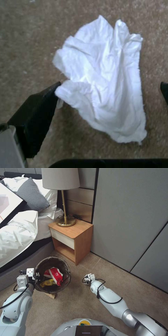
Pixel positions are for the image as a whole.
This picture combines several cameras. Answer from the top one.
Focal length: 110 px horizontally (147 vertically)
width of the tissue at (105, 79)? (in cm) 7.3 centimetres
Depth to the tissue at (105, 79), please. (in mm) 110 millimetres
